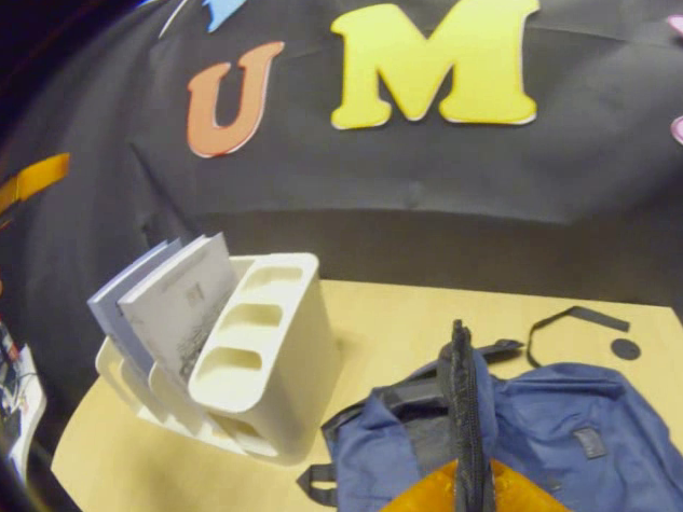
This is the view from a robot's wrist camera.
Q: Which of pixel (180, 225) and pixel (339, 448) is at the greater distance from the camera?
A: pixel (180, 225)
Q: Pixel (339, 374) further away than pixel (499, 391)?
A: yes
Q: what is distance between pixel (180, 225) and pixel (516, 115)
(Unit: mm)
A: 942
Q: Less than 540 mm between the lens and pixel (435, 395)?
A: yes
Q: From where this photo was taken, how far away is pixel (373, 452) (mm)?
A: 328
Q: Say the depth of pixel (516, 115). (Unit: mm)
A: 497
